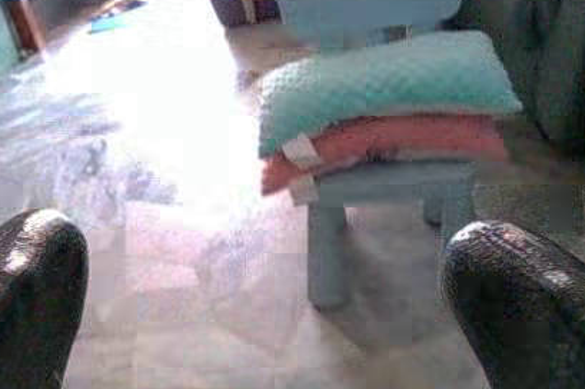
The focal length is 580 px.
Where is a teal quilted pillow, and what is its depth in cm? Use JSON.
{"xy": [439, 72], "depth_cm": 94.8}
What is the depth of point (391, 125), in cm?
98.0
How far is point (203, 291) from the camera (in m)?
1.314
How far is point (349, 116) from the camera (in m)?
0.977
